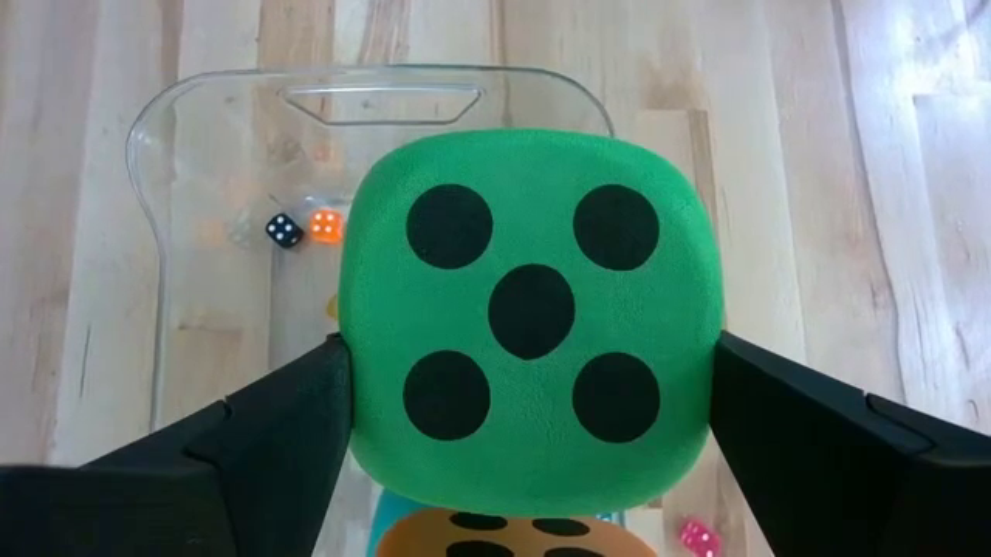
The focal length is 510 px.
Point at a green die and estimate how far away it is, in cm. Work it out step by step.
Pixel: (531, 288)
Opposite edges: (530, 130), (530, 514)
Apparent size = 514 - 130 = 384 px
Real size ≈ 7.5 cm
Depth = focal length × real size / apparent size = 510 × 7.5 / 384 = 10.0 cm
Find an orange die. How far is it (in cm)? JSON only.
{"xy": [325, 222], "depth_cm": 27.4}
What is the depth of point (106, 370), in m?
0.26
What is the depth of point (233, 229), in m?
0.27
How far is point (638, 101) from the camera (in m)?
0.30
